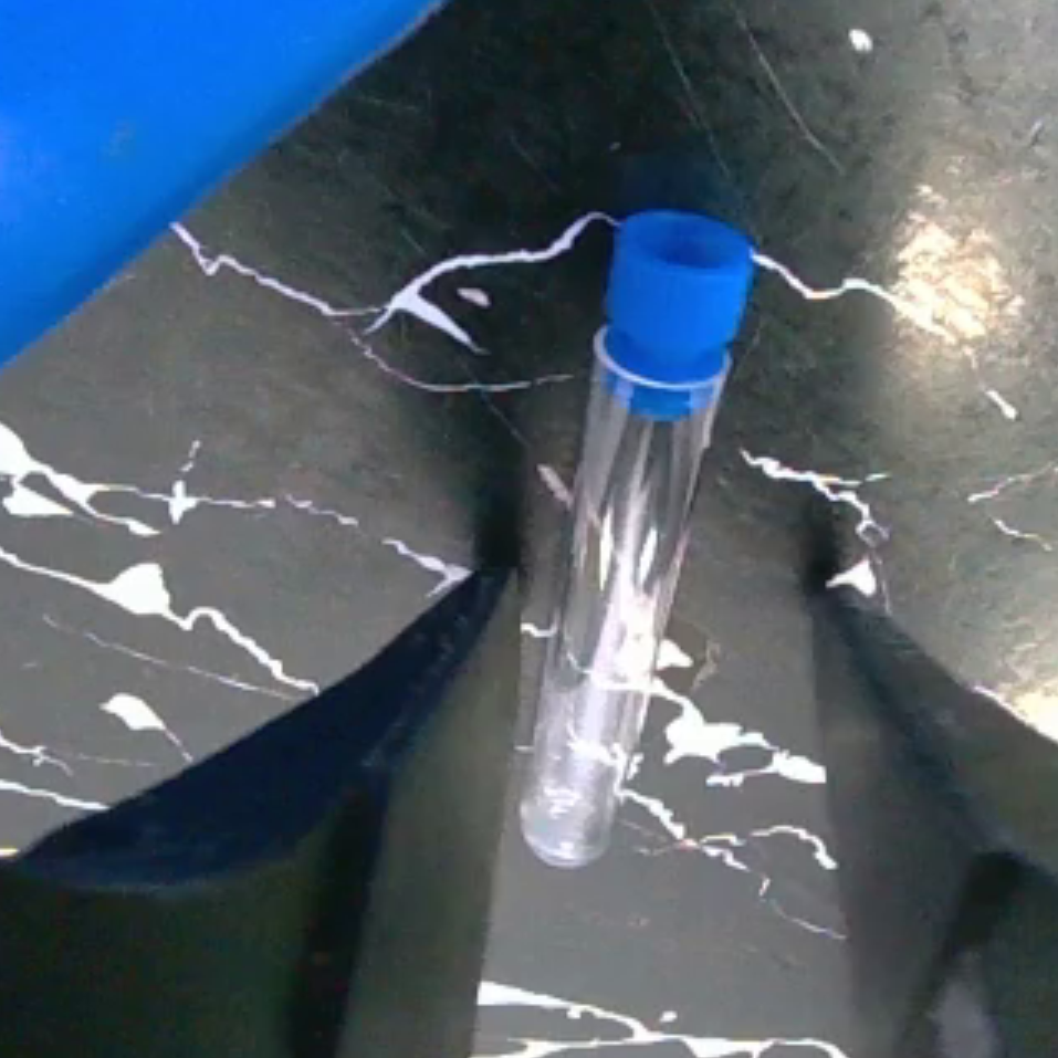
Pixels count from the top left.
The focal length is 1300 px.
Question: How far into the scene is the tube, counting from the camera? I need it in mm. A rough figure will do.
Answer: Approx. 111 millimeters

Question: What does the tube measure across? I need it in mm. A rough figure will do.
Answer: Approx. 12 millimeters

